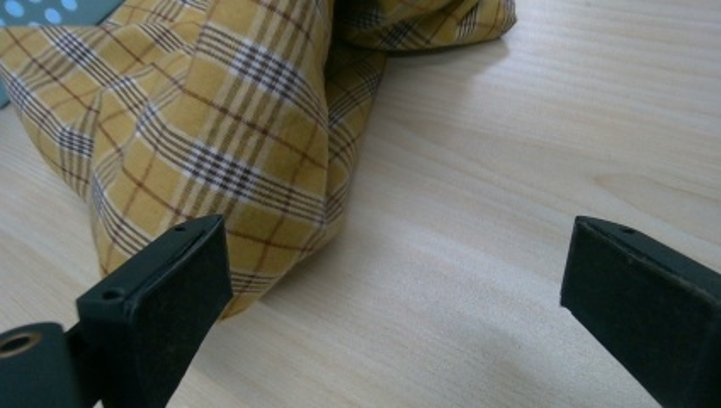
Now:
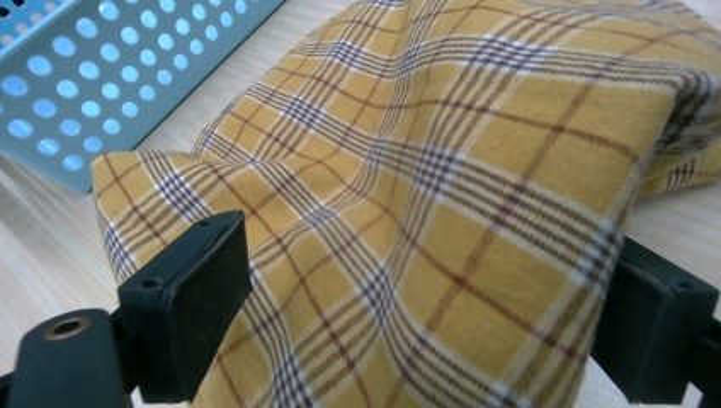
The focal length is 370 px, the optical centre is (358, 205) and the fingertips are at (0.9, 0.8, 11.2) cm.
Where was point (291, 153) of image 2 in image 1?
[171, 23]
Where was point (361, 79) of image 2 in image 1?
out of view
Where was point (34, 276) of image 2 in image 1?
out of view
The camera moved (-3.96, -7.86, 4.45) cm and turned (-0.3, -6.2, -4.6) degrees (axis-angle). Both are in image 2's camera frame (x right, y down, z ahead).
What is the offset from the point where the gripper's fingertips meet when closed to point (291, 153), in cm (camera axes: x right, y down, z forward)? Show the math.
Same point in image 1: (171, 23)
Lens distortion: small
With the camera's turn undone = (171, 23) rotated by (0.3, 6.2, 4.6) degrees = (233, 17)
Disparity in y = 17 - 153 = -136 px
Pixels from centre = 17 - 205 = -188 px
Depth = (focal length * move down - pixels from centre * move ahead) / disparity = (370 * (-7.86) - (-188) * 4.45) / (-136) = (-2908.2 - (-836.6)) / (-136) = -2071.6 / (-136) = 15.2 cm
Right of the camera = (x - centre x) * depth / focal length = (291 - 358) * 15.2 / 370 = -2.8 cm
Down from the camera = (y - centre y) * depth / focal length = (153 - 205) * 15.2 / 370 = -2.1 cm
Offset = (right, down, depth) - fingertips = (-2.8, -2.1, 15.2) - (0.9, 0.8, 11.2) = (-3.7, -2.9, 4.0) cm
Would closing now pinch that exact spot? no
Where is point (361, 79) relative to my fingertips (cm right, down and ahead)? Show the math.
Same point in image 1: out of view, so can't triangulate
Depth by eye ~ 14.9 cm
Right of the camera = (x - centre x) * depth / focal length = (361 - 358) * 14.9 / 370 = 0.1 cm
Down from the camera = (y - centre y) * depth / focal length = (79 - 205) * 14.9 / 370 = -5.1 cm
Offset = (right, down, depth) - fingertips = (0.1, -5.1, 14.9) - (0.9, 0.8, 11.2) = (-0.8, -5.9, 3.7) cm
Would closing now pinch that exact spot? no
